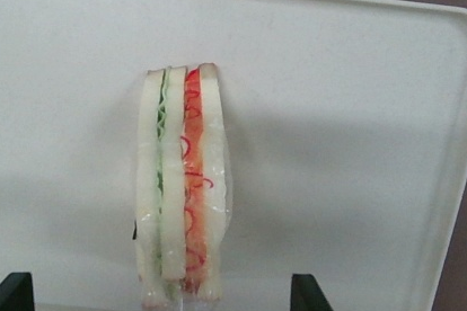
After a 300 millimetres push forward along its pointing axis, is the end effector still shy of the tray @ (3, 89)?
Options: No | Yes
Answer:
No
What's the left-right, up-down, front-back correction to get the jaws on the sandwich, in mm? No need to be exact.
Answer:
Right by 4 millimetres, up by 11 millimetres, forward by 80 millimetres
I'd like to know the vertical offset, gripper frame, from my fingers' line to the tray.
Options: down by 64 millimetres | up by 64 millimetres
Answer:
up by 64 millimetres
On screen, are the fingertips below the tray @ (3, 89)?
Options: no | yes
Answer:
yes
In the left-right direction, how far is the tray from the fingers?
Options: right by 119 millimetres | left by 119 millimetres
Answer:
left by 119 millimetres
